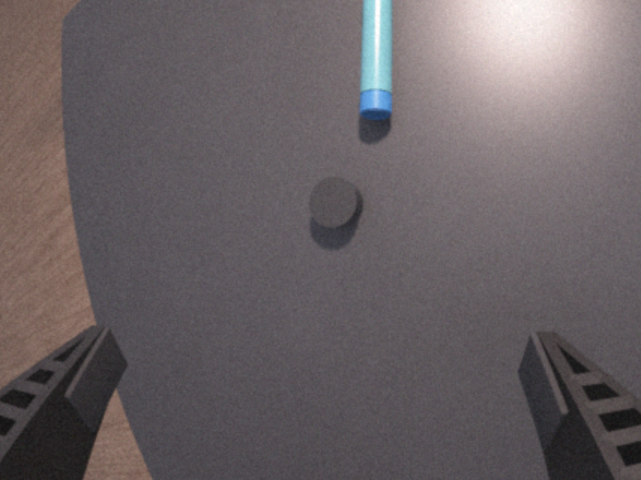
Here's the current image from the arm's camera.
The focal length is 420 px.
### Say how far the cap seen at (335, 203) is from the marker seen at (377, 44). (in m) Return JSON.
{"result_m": 0.091}

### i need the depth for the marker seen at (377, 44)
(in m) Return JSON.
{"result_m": 0.212}

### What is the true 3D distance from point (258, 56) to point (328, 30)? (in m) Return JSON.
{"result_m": 0.050}

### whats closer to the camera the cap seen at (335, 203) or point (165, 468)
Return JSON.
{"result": "cap seen at (335, 203)"}

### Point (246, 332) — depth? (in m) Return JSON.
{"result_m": 0.255}

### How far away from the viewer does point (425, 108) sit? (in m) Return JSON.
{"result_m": 0.217}

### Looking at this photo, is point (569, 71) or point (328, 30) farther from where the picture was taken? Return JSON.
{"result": "point (328, 30)"}

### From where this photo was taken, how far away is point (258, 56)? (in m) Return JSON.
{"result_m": 0.262}

